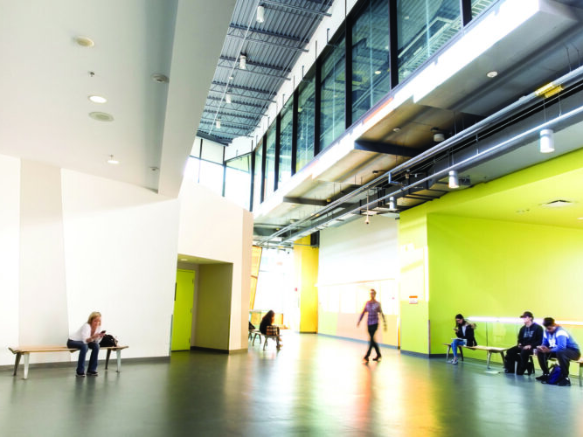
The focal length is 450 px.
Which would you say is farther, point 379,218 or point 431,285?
point 379,218

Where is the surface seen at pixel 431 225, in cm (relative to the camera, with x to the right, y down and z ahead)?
(376, 20, 1217)

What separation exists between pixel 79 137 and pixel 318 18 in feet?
26.3

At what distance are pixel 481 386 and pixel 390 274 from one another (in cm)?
853

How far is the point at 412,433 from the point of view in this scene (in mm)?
4055

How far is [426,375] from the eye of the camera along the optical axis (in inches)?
329

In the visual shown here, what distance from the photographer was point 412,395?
6128 millimetres

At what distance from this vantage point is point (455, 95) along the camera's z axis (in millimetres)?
7168

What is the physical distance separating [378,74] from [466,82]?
135 inches

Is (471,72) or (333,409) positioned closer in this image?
(333,409)

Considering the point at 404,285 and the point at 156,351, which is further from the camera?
the point at 404,285

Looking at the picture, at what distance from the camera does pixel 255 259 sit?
24741 mm

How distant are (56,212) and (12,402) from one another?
13.2 feet

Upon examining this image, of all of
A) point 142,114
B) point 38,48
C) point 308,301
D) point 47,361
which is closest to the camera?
point 38,48

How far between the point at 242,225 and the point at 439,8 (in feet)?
23.4

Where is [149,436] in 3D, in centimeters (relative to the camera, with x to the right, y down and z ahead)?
(-118, 182, 380)

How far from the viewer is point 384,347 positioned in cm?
1526

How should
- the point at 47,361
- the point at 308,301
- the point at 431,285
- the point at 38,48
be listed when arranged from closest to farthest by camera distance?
1. the point at 38,48
2. the point at 47,361
3. the point at 431,285
4. the point at 308,301

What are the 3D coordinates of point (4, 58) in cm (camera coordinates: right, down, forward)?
(-290, -161, 463)

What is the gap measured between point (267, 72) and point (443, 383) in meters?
11.1

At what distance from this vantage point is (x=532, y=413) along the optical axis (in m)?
5.20

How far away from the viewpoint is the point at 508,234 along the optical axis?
12.8 metres

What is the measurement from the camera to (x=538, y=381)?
8.21 m
